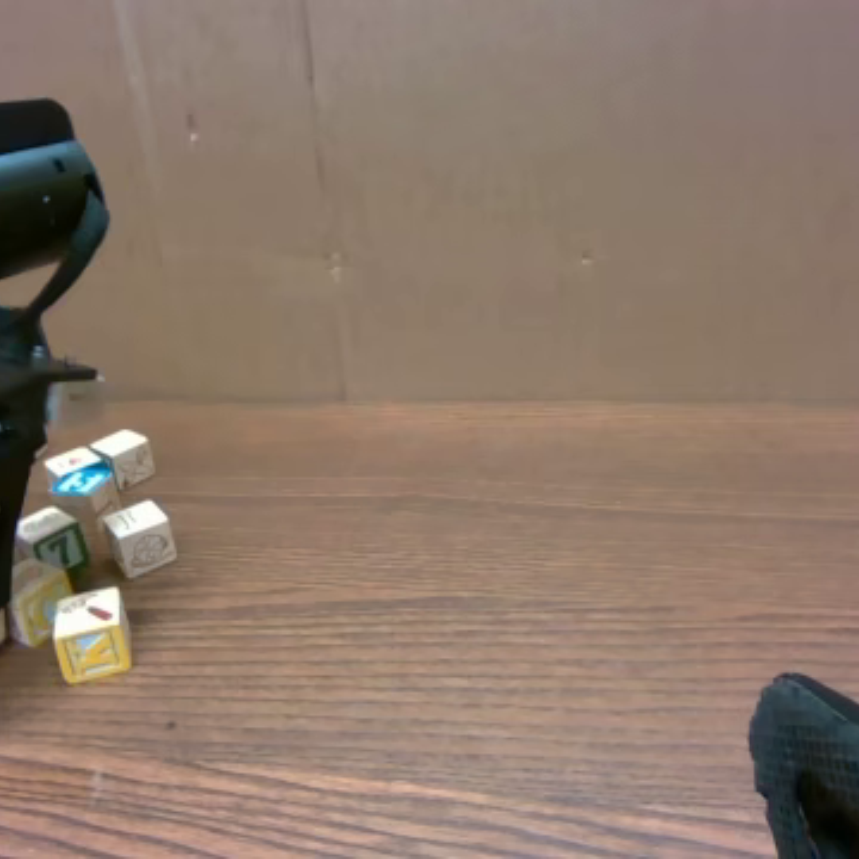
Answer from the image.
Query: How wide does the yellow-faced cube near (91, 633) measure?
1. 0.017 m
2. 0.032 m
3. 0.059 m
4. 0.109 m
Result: 2
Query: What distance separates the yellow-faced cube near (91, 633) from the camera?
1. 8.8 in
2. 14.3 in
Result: 2
